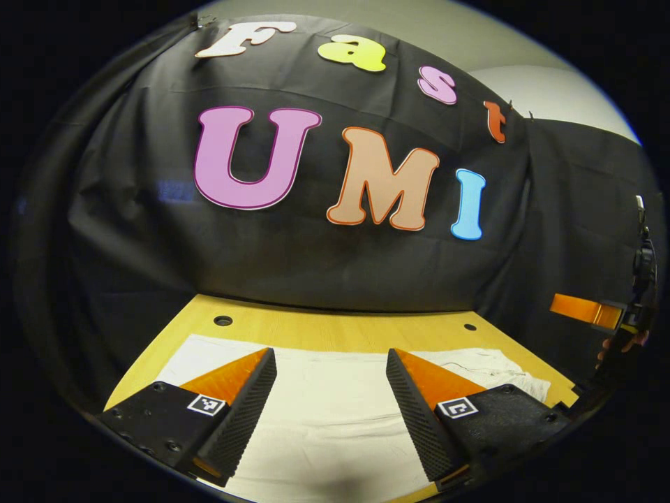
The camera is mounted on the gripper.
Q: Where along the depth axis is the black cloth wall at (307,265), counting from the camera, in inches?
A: 24.2 inches
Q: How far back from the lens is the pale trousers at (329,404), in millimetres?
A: 292 millimetres
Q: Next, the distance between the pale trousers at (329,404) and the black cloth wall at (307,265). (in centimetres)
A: 41.2 centimetres
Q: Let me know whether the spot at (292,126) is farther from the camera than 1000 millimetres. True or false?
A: false
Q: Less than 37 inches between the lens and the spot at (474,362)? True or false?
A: true
